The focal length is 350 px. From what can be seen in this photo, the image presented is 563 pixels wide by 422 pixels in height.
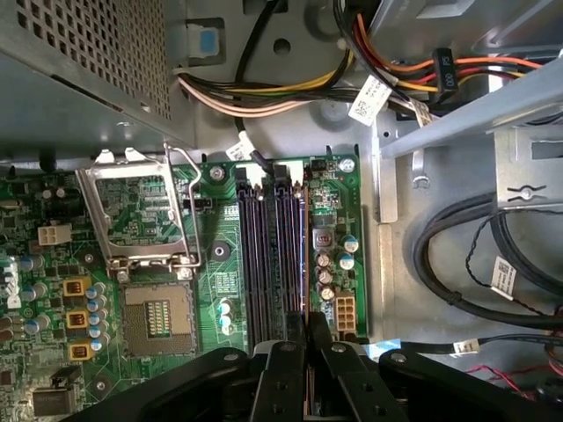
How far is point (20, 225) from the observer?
7.69 inches

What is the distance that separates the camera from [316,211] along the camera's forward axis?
0.192m

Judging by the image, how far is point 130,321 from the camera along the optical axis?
7.70 inches

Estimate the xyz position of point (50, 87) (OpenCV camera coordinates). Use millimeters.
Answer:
(-56, -31, 83)

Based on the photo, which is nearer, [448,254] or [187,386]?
[187,386]

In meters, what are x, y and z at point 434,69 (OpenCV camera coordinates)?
(0.074, -0.072, 0.169)

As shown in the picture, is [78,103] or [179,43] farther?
[179,43]

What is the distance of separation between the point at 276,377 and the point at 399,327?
0.143 metres

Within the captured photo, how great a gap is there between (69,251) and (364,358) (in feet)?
0.567

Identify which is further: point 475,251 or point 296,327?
point 475,251

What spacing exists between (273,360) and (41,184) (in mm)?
171

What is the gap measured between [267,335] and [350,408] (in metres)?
0.120

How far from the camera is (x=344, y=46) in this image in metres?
0.167

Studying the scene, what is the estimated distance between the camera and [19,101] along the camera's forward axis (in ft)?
0.301

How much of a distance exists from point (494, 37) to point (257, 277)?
0.166m

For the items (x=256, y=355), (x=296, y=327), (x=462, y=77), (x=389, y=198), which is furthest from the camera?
(x=389, y=198)

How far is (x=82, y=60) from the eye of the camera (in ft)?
0.300

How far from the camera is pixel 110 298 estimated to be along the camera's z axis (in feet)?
0.644

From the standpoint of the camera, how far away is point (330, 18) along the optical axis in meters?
0.198

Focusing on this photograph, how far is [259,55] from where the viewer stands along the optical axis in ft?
0.650

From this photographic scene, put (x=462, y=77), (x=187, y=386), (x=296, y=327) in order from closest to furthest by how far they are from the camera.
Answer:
(x=187, y=386), (x=296, y=327), (x=462, y=77)

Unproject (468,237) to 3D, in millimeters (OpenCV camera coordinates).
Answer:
(112, 14, 208)
